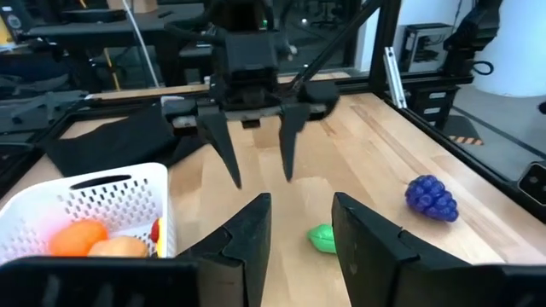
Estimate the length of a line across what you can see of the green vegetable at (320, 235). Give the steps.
Actual size ~ 2.8 cm
Edge pixels: (319, 225), (322, 252)
Apparent size = sqrt((322 - 319)**2 + (252 - 225)**2) = 27 px
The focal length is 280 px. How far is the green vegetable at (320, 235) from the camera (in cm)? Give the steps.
Distance from the camera = focal length * actual size / apparent size = 280 * 2.8 / 27 = 29.0 cm
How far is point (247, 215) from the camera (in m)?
0.081
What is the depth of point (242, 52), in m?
0.242
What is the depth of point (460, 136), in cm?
220.8
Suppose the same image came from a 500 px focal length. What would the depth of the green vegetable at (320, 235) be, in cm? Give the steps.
Distance from the camera = focal length * actual size / apparent size = 500 * 2.8 / 27 = 51.9 cm
